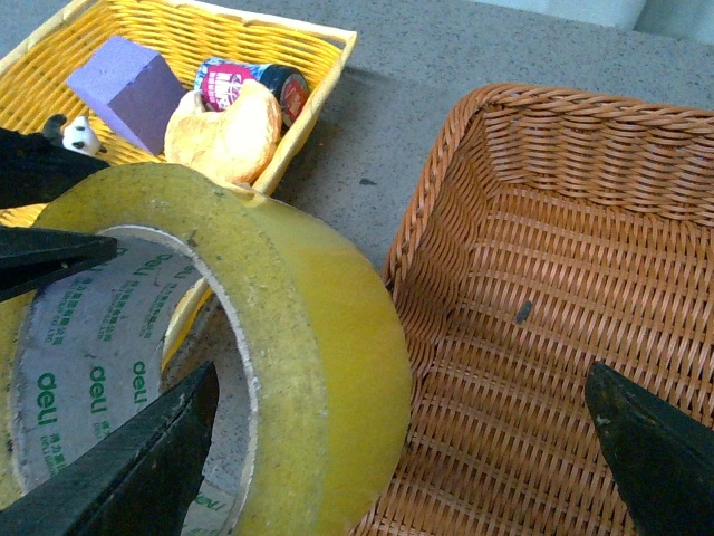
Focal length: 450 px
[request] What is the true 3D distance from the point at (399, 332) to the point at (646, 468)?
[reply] It comes to 6.1cm.
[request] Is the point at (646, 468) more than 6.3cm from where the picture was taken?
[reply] Yes
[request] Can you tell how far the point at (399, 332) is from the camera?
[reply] Its depth is about 12.0cm.
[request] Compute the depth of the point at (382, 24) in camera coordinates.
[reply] It's about 41.4cm away.
